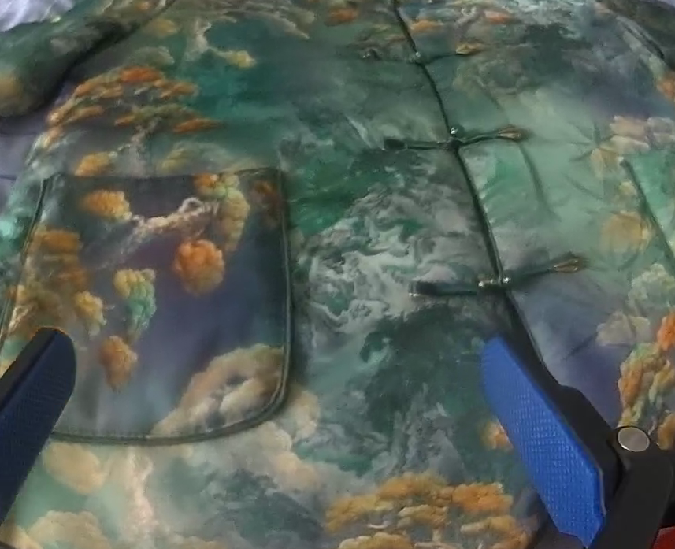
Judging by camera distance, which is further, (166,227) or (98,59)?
(98,59)

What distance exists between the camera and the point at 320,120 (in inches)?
10.42

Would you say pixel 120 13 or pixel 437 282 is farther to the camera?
pixel 120 13

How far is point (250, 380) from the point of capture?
184 millimetres

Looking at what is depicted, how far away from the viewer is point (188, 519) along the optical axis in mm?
153

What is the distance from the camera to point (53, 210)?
0.753 ft

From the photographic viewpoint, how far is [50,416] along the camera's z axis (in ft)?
0.287

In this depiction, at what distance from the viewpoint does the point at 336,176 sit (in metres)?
0.241

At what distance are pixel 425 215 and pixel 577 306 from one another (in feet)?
0.278

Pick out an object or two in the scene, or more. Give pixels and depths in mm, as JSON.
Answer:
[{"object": "green patterned jacket", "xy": [359, 177], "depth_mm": 241}]

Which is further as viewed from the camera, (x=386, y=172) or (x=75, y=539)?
(x=386, y=172)

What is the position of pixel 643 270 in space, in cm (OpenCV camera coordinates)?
(15.1, 0.5, 20.4)

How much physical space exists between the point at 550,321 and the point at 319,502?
11.9cm

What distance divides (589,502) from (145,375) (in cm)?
16.9

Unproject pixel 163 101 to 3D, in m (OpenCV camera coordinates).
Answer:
(-0.109, -0.107, 0.273)

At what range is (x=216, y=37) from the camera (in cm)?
31.1

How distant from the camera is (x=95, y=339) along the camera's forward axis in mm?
193

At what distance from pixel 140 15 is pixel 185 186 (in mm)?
205
